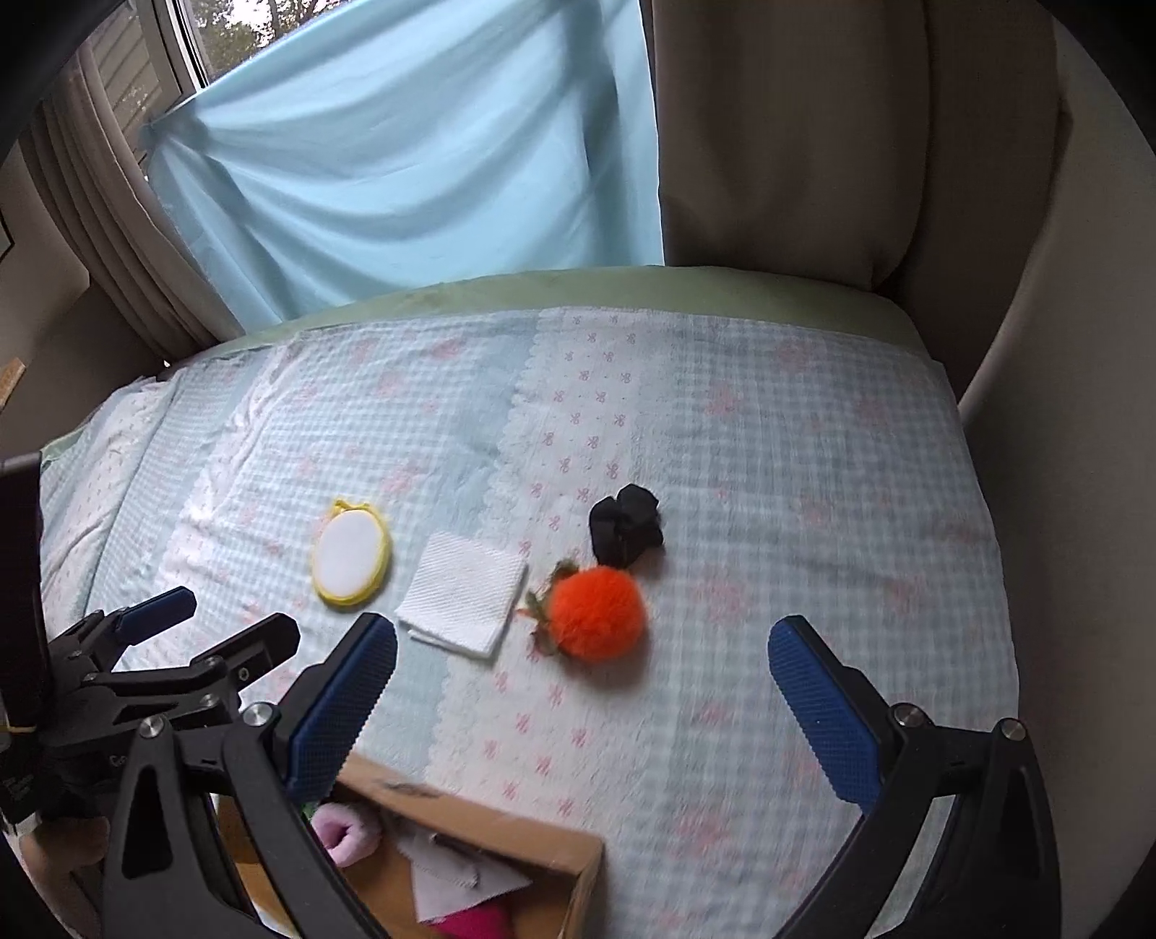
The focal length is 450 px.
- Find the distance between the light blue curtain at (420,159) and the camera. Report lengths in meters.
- Approx. 0.635m
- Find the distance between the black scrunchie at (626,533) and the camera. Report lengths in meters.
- Approx. 0.358m
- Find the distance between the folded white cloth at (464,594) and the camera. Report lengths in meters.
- Approx. 0.381m
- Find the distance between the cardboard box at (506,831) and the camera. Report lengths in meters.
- Approx. 0.231m
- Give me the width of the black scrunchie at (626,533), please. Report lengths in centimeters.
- Approx. 5.9cm
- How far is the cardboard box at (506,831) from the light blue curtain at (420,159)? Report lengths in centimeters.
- Approx. 99.4cm
